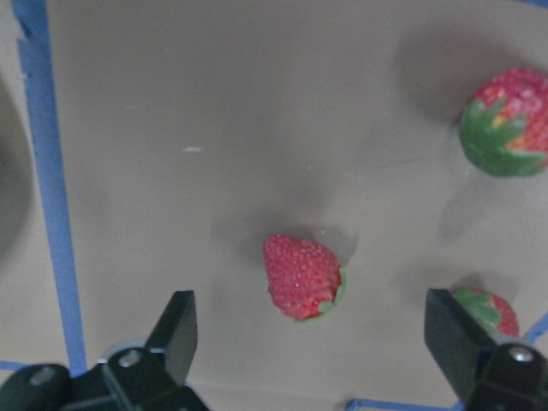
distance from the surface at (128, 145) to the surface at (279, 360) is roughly 14.6 cm
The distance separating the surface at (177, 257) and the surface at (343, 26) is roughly 11.3 cm.
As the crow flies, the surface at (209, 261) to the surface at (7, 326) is 11.7 cm.
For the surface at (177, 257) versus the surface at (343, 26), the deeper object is the surface at (177, 257).
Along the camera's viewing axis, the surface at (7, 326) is 20.2 cm out.
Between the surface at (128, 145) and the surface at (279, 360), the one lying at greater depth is the surface at (279, 360).
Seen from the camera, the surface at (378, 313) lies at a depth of 19.8 cm.
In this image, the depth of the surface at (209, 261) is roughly 17.6 cm.
